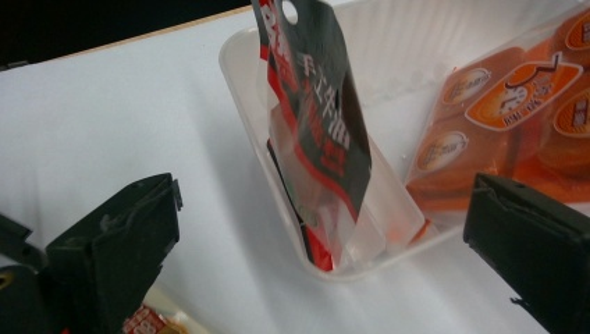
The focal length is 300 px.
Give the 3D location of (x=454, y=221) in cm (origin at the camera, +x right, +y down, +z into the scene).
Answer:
(8.9, 3.1, 16.8)

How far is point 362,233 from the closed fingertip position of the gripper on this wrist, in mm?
52

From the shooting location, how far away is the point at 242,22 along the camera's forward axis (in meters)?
0.34

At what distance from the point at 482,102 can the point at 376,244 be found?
0.13 metres

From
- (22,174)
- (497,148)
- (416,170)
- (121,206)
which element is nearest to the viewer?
(121,206)

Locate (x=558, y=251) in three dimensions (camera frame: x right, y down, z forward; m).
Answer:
(0.055, 0.018, 0.062)

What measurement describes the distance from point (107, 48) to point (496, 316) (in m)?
0.41

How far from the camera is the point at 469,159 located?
0.17 metres

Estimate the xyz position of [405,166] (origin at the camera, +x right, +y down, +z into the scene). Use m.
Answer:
(0.088, 0.000, 0.238)

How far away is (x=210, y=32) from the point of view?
0.33m

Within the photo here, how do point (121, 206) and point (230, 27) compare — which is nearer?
point (121, 206)

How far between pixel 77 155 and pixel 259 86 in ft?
0.54

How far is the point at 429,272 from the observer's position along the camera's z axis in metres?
0.19

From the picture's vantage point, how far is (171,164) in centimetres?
23.9

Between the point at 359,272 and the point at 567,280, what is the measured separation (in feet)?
0.45

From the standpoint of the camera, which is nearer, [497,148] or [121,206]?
[121,206]

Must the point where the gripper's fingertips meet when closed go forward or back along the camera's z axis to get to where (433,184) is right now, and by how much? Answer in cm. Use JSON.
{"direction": "forward", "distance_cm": 7.5}

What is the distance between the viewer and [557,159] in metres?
0.14

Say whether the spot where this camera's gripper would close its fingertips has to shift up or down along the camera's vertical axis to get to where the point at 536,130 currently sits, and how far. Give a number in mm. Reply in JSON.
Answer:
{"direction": "up", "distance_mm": 25}

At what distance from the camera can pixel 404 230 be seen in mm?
155

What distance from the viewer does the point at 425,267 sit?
7.68 inches

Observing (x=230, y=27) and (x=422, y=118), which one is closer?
(x=422, y=118)

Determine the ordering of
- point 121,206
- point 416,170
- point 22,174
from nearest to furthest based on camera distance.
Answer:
point 121,206 < point 416,170 < point 22,174

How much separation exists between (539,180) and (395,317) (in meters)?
0.11

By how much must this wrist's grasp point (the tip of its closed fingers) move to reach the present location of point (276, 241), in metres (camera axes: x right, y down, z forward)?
(-0.021, 0.044, 0.093)

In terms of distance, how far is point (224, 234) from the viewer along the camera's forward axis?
8.21 inches

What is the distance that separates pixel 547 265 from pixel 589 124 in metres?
0.10
